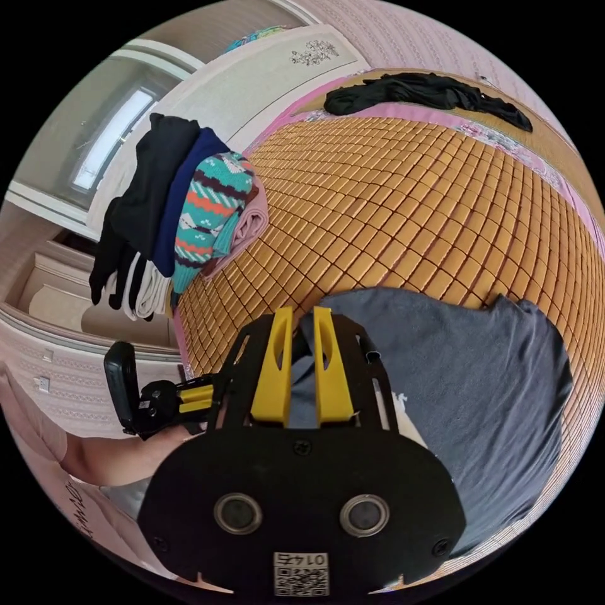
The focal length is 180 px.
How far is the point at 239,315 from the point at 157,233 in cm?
26.4

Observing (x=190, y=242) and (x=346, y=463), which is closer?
(x=346, y=463)

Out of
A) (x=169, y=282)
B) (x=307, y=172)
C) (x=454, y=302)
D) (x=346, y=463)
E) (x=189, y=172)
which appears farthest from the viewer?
(x=169, y=282)

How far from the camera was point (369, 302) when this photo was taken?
218 mm

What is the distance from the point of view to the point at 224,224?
1.076 feet

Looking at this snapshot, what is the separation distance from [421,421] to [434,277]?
0.578 ft

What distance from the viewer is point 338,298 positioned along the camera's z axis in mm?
237

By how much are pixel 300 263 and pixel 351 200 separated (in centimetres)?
14.4

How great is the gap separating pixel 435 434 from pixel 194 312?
0.590 m

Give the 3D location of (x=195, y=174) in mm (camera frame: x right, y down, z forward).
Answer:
(-183, -229, 220)

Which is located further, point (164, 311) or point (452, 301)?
point (164, 311)

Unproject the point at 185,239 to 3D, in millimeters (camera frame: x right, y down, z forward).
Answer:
(-230, -136, 294)

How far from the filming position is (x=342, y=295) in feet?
0.775

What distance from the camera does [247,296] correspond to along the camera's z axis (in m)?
0.346

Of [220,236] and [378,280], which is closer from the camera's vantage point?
[378,280]

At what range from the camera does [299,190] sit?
1.147ft

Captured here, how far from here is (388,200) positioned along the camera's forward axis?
0.765 ft

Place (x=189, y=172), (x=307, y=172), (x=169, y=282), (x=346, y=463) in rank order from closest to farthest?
(x=346, y=463), (x=189, y=172), (x=307, y=172), (x=169, y=282)

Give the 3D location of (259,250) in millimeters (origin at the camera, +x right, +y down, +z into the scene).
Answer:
(-91, -124, 368)

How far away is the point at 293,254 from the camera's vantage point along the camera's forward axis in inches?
12.15

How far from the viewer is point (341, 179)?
294 mm

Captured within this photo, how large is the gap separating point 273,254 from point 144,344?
75.74 inches

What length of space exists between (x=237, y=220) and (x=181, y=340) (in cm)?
40.8
